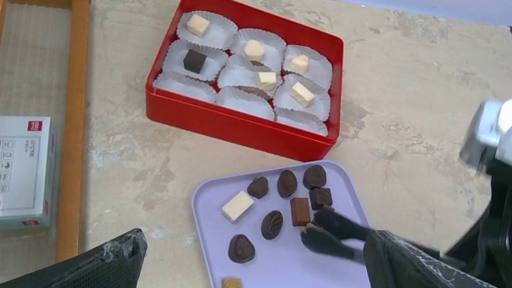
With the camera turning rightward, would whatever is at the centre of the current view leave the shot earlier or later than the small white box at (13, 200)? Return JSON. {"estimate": "later"}
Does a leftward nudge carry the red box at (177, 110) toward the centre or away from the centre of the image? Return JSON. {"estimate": "away from the centre"}
